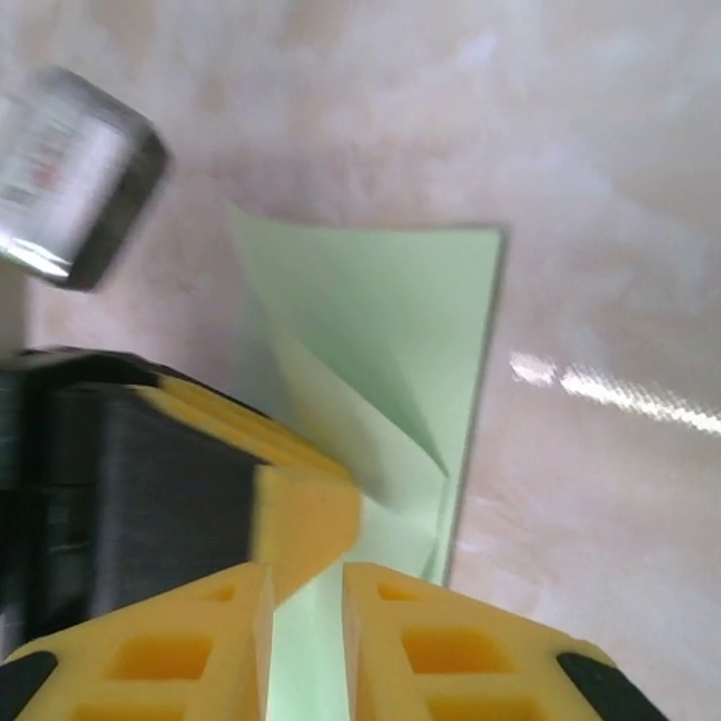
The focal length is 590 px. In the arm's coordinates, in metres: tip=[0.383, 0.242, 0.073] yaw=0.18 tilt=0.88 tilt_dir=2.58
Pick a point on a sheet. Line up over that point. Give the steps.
Sheet: at (410, 331)
Going straight down, the gripper lands at: (490, 532)
Gap right in the image ~ -0.020 m
Gap up in the image ~ 0.051 m
Image right, in the arm's axes = (cos(yaw), sin(yaw)) = (cos(0.18), sin(0.18)) = (0.984, 0.179)
Image up, in the arm's axes = (-sin(yaw), cos(yaw)) = (-0.179, 0.984)
Move = gap right * image right + gap up * image up = -0.020 * (0.984, 0.179) + 0.051 * (-0.179, 0.984) = (-0.029, 0.047) m
Target = tip + move = (0.383, 0.242) + (-0.029, 0.047) = (0.354, 0.289) m
Length of the move = sqrt((-0.029)**2 + 0.047**2) = 0.055 m
Lined up already (within 0.02 m)? 0.055 >= 0.02, so no
